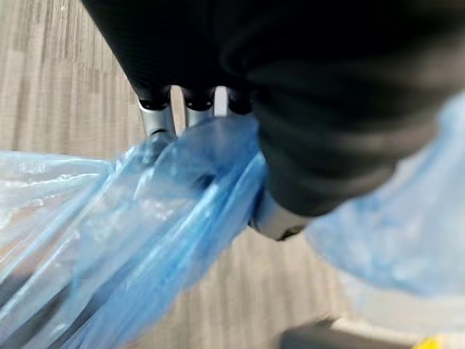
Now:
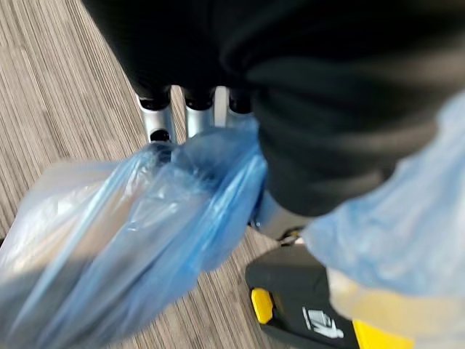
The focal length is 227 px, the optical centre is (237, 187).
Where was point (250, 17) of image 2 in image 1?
on the gripper
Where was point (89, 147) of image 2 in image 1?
hidden
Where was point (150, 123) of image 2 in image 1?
on the gripper
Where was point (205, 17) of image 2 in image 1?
on the gripper
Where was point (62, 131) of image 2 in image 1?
hidden
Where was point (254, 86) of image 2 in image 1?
on the gripper
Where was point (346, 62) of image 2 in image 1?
on the gripper
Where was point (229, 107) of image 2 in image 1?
on the gripper
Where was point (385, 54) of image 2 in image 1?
on the gripper
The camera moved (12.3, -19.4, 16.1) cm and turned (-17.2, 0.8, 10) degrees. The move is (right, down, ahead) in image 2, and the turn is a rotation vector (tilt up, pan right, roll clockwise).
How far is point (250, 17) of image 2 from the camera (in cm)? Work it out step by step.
Same point in image 1: it moves with the camera, so can't triangulate
Depth by eye ≈ 4.8 cm
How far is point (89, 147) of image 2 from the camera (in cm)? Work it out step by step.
Same point in image 1: hidden, so can't triangulate
Depth by eye ≈ 56.5 cm
